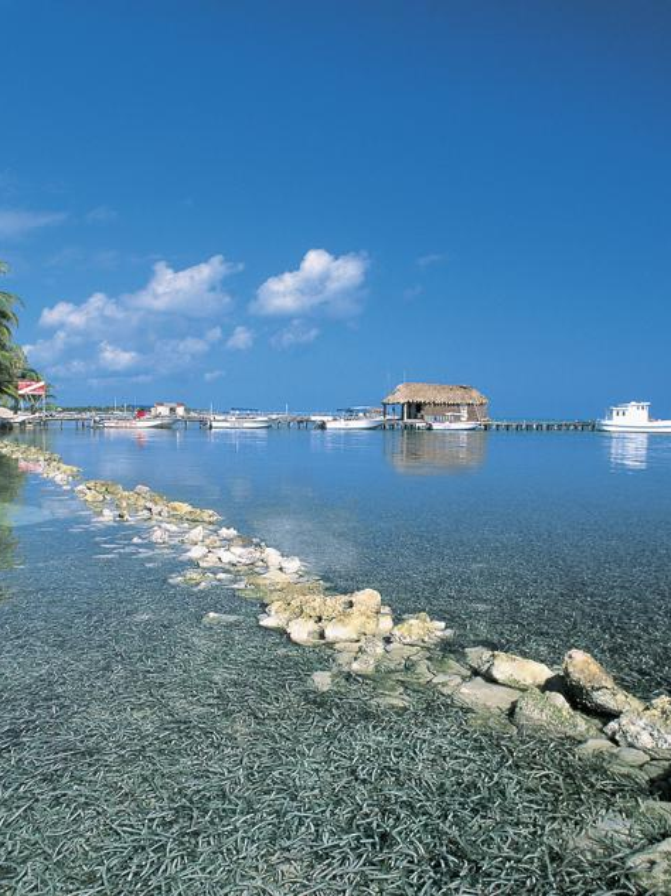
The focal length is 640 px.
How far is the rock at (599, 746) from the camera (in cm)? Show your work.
Edge pixels: (575, 748), (618, 747)
True size ≈ 31.9 cm
Apparent size = √((618 - 575)² + (748 - 747)²) = 43 px
Depth = focal length × true size / apparent size = 640 × 31.9 / 43 = 474.8 cm
